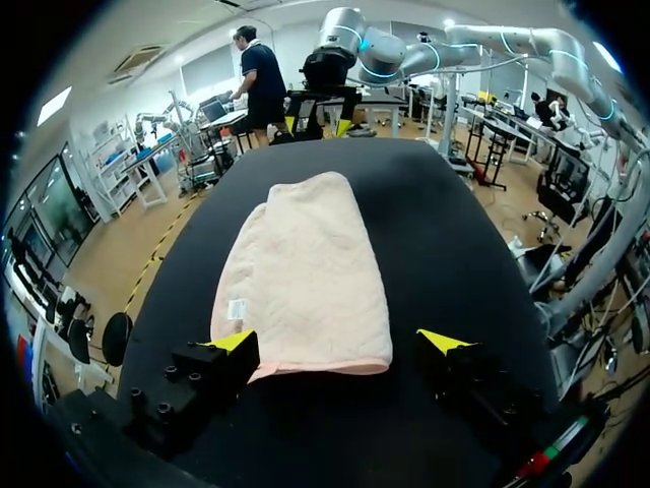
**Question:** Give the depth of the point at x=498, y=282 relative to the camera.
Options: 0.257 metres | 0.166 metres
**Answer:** 0.257 metres

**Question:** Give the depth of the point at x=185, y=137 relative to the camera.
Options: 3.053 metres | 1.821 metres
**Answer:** 1.821 metres

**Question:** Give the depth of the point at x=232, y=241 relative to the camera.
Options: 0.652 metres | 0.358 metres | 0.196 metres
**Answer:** 0.358 metres

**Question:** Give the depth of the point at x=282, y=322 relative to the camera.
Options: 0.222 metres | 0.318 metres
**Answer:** 0.222 metres

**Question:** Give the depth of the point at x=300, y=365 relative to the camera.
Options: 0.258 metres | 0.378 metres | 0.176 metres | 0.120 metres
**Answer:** 0.176 metres

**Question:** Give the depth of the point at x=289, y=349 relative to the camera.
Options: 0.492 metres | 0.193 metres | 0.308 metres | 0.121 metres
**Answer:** 0.193 metres

